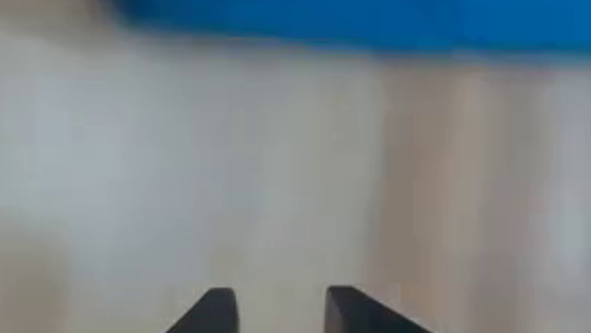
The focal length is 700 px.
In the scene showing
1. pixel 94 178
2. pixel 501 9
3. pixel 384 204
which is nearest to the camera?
pixel 94 178

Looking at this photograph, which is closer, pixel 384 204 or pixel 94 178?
pixel 94 178

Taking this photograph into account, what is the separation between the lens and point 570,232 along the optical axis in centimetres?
26.8

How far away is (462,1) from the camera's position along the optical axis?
0.231 m

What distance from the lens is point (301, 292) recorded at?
0.194 metres

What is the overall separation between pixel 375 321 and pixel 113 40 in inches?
3.89

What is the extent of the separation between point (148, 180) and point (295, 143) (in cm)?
4.5

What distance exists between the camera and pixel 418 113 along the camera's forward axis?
0.221 m

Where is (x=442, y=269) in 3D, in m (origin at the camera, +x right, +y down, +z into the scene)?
(0.045, 0.033, 0.228)

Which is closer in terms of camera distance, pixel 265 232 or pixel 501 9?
pixel 265 232

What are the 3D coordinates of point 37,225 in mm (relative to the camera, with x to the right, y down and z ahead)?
(-57, 13, 150)

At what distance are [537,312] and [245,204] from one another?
0.423ft

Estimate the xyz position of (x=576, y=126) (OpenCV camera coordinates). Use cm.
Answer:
(10.1, -1.4, 27.0)

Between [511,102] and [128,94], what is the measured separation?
5.50 inches

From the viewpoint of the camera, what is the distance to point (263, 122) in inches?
7.32

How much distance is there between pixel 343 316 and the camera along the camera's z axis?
0.098 metres

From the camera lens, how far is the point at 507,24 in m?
0.245

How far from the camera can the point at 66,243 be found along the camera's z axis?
0.503 feet

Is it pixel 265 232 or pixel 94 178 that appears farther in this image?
pixel 265 232

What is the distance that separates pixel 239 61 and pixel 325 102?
0.098ft

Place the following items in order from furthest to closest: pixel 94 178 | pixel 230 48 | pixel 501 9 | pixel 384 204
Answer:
pixel 501 9
pixel 384 204
pixel 230 48
pixel 94 178

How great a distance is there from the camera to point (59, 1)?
153 mm
